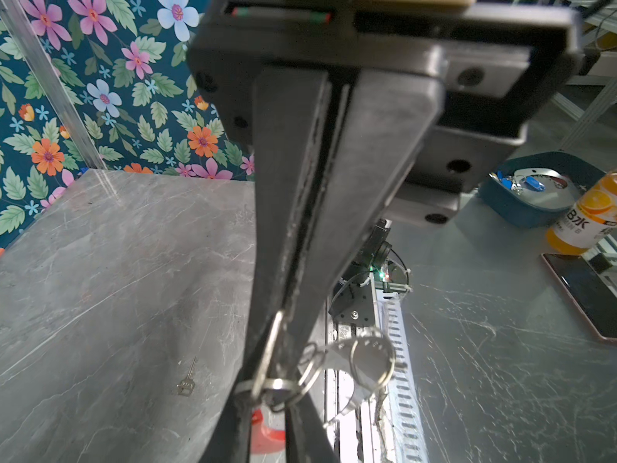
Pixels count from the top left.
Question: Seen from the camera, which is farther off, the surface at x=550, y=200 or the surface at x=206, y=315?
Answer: The surface at x=550, y=200.

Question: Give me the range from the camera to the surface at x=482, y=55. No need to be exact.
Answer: Around 72 millimeters.

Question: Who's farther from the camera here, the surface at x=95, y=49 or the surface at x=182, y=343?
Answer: The surface at x=95, y=49.

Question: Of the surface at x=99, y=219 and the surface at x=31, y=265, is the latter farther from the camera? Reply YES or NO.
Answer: NO.

